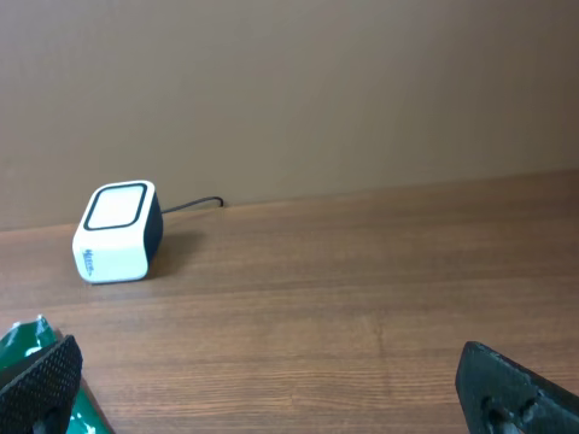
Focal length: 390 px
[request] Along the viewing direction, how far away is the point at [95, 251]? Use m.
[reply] 0.447 m
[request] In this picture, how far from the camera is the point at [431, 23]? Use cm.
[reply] 51.8 cm
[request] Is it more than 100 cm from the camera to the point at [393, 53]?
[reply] no
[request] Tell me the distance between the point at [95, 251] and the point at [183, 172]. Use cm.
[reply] 20.6 cm
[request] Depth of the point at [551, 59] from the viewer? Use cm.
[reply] 54.1 cm
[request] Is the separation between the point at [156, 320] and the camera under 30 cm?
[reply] no
